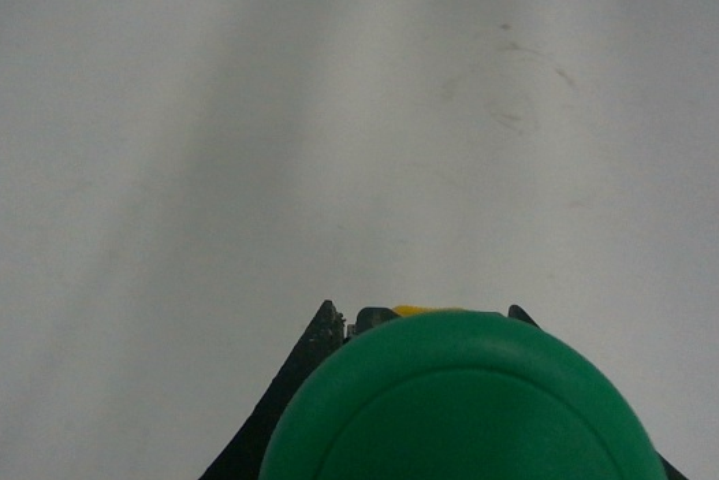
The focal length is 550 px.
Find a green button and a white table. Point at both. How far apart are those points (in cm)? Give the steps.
Green button: pixel (462, 419), depth ≈ 5.9 cm
White table: pixel (265, 104), depth ≈ 31.5 cm
Offset in the image plane ≈ 10.5 cm
Depth offset = 31.5 - 5.9 = 25.6 cm
Distance = √(offset in the image plane² + depth offset²) = √(10.5² + 25.6²) = 27.7 cm
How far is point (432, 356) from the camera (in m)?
0.061
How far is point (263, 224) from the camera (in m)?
0.271
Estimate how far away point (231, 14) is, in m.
0.362
